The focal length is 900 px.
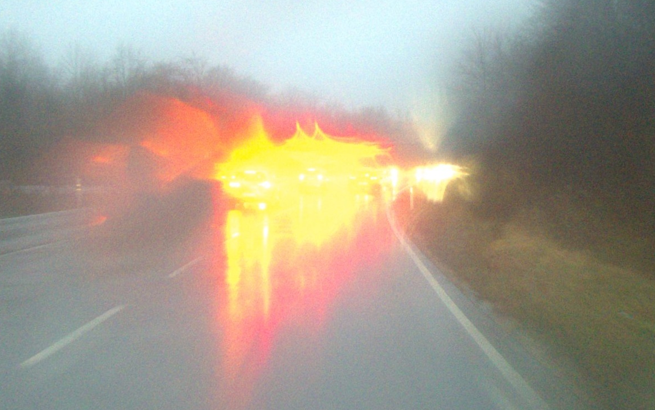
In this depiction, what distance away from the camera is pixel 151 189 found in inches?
2086

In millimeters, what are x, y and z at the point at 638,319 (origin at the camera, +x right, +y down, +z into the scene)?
(3772, 1316, 10804)

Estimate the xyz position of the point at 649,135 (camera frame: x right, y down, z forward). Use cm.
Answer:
(723, -149, 1989)

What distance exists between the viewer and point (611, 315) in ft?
33.8

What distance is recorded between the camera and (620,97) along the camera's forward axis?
21905mm

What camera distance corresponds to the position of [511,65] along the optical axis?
3283 centimetres

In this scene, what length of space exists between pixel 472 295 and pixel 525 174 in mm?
23387

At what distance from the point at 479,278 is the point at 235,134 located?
203ft

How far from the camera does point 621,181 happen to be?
70.6 ft

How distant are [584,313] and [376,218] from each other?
36.9 metres

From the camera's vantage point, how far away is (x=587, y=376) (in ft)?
24.7

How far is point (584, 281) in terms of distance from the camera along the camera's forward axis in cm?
1357

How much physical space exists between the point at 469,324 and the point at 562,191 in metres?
17.0

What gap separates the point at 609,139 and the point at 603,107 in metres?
1.23

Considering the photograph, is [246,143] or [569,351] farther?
[246,143]

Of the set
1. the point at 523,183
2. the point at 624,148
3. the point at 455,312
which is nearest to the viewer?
the point at 455,312

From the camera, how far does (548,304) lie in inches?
434

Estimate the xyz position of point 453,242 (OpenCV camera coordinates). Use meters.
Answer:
(2.96, 0.85, 21.04)

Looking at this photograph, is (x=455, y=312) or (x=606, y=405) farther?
(x=455, y=312)

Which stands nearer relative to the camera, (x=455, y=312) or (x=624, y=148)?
(x=455, y=312)

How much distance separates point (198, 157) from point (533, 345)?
221 ft

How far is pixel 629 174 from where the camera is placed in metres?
21.0

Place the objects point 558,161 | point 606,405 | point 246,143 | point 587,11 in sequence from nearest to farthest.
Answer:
point 606,405
point 587,11
point 558,161
point 246,143
